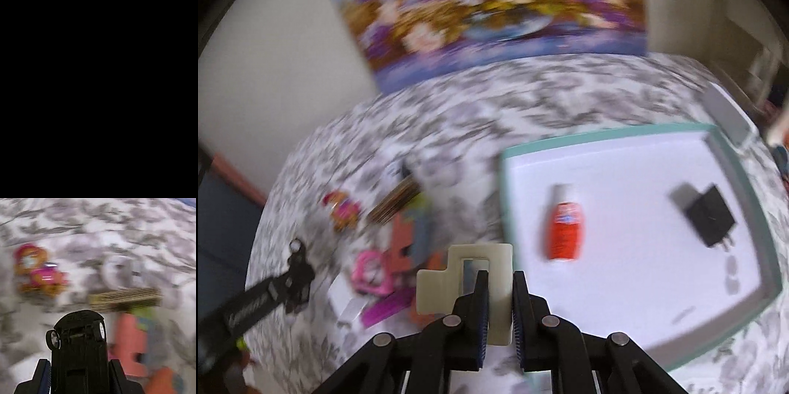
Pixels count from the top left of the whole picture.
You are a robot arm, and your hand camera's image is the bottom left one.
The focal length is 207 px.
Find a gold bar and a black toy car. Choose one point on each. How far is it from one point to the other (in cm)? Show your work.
Gold bar: pixel (125, 296), depth ≈ 22.8 cm
Black toy car: pixel (78, 370), depth ≈ 10.7 cm
Gap across the image ≈ 7.2 cm
Depth gap = 22.8 - 10.7 = 12.1 cm
Total distance = √(gap across the image² + depth gap²) = √(7.2² + 12.1²) = 14.1 cm
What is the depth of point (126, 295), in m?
0.229
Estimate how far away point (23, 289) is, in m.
0.249
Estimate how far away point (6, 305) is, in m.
0.245
